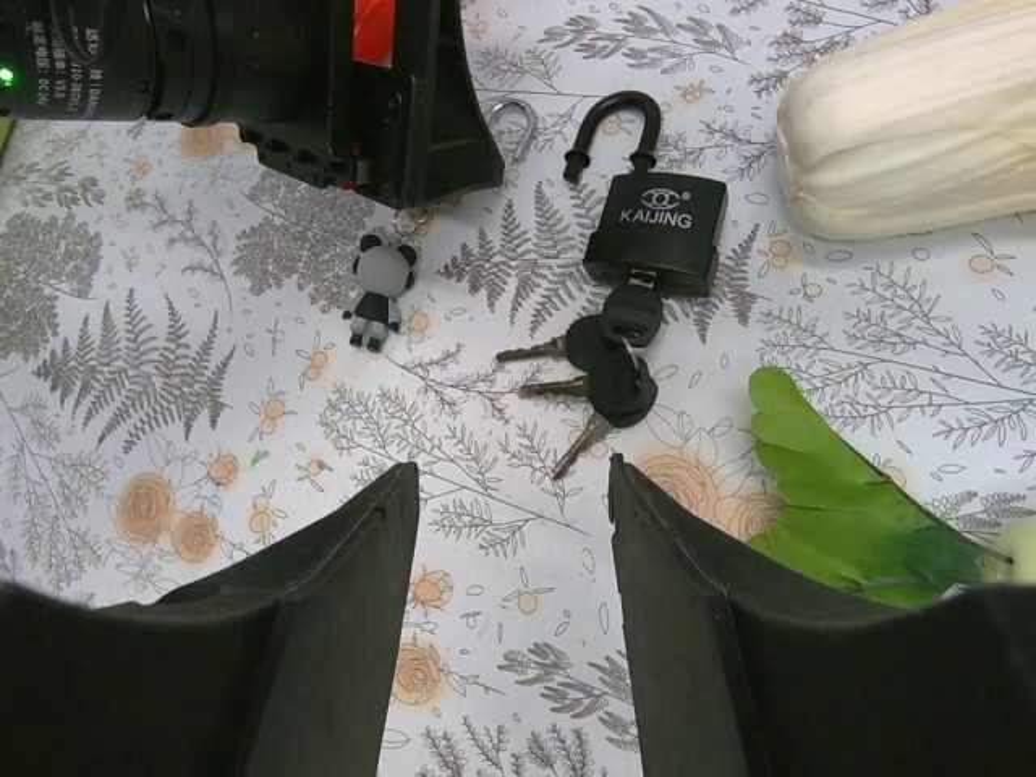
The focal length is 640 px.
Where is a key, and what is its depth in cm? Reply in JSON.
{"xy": [632, 314], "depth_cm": 27.9}
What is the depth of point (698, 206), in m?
0.273
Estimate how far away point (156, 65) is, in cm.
19.4
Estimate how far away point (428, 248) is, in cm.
33.9
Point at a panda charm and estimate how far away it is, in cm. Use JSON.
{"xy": [382, 267], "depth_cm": 32.6}
